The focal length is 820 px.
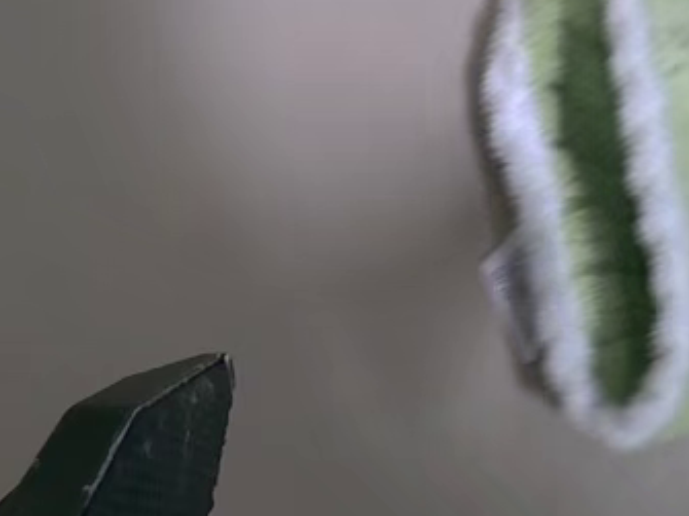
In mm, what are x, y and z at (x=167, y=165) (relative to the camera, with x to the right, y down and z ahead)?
(-24, -13, 117)

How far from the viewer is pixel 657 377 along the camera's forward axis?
0.460 feet

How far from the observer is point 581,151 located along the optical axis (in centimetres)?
14.8

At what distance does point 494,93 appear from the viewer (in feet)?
0.482

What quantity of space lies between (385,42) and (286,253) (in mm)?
42

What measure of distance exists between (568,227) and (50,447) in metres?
0.100

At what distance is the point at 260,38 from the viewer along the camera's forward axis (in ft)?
0.414

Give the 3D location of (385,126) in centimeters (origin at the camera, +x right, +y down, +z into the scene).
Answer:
(0.7, -2.2, 13.8)

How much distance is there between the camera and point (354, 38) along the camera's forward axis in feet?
0.445

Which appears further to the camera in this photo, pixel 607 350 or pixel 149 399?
pixel 607 350

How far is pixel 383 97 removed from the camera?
138mm

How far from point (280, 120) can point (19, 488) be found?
0.073 meters

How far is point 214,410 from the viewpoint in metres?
0.096

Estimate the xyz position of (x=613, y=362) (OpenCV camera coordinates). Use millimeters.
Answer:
(50, 20, 146)

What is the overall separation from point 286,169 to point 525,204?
1.79 inches

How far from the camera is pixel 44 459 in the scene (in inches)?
2.80

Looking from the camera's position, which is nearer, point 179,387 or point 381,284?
point 179,387

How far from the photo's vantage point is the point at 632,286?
0.489ft

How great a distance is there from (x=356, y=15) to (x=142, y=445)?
3.39 inches

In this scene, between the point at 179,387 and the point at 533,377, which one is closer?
the point at 179,387

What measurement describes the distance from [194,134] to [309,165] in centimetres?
1.9
